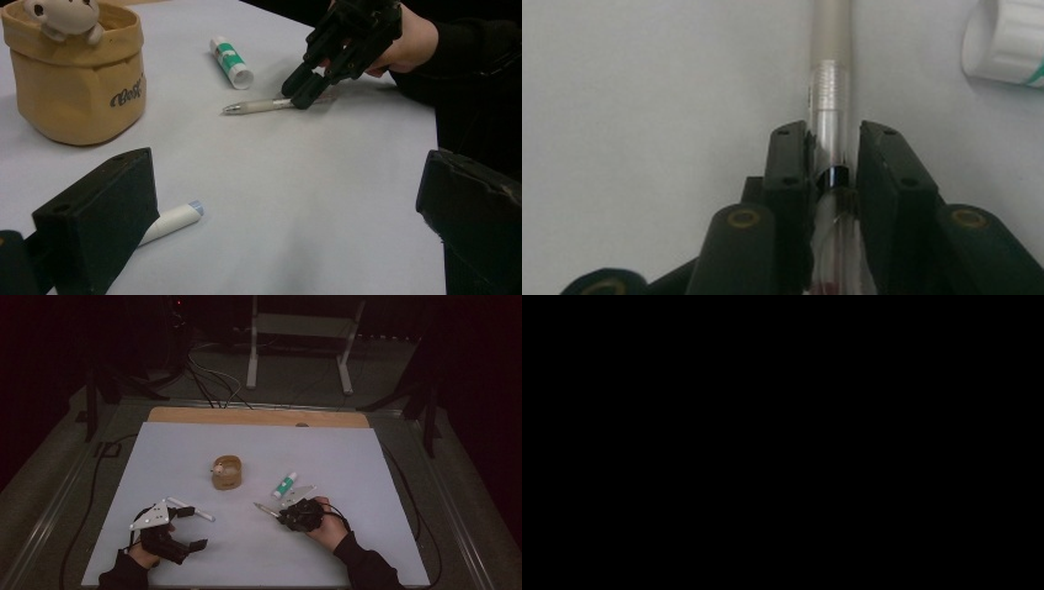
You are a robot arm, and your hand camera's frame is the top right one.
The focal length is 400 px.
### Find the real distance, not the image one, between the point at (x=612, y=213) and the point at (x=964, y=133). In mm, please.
It's about 102 mm.

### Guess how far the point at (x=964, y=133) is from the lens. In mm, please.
Somewhere near 115 mm.

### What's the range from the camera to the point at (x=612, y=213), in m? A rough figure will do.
About 0.11 m from the camera.

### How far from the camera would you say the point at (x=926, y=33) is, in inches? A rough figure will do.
It's roughly 5 in from the lens.

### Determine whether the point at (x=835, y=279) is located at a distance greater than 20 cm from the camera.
No.

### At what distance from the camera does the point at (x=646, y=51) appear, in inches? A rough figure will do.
It's roughly 5 in from the lens.

